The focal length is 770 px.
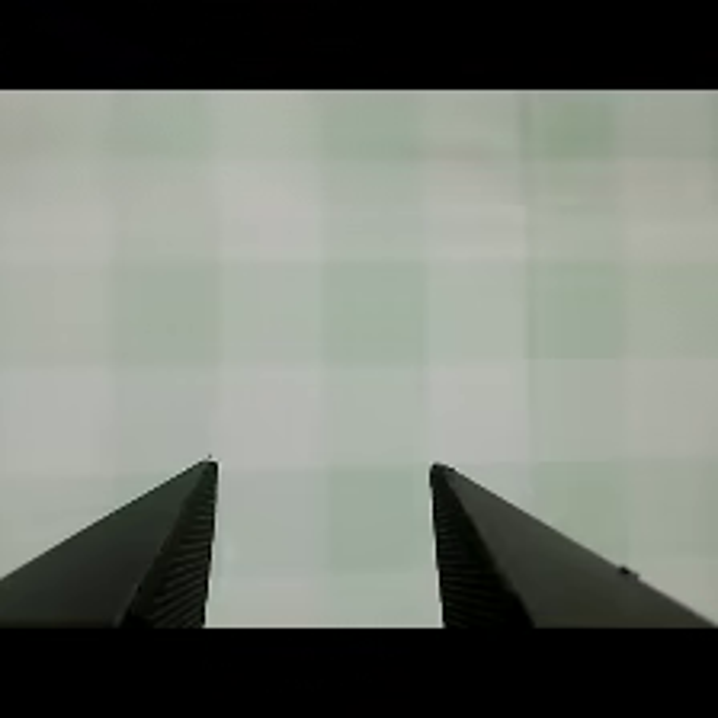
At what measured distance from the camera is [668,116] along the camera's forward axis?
30.8 centimetres

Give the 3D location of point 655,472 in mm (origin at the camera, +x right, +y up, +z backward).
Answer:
(125, -40, -301)

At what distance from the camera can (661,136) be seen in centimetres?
30.7

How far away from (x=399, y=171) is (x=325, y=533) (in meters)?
0.142

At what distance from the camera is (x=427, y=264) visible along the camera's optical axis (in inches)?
11.68

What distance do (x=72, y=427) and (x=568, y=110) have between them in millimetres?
227

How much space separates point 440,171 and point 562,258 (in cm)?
5.8

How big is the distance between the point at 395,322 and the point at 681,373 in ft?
0.377

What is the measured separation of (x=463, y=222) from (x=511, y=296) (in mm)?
34

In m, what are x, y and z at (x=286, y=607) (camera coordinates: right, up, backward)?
(-0.018, -0.088, -0.286)

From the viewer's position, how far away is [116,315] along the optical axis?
0.938ft

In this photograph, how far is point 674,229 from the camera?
30.6 cm

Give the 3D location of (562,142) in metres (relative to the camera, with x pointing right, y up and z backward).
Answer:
(0.090, 0.091, -0.304)

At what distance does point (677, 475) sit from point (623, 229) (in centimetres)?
9.9

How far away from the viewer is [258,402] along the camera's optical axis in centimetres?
28.9

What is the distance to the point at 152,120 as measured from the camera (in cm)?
29.1

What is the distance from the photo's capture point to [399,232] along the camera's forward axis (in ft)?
0.974

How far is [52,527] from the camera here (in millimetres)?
280
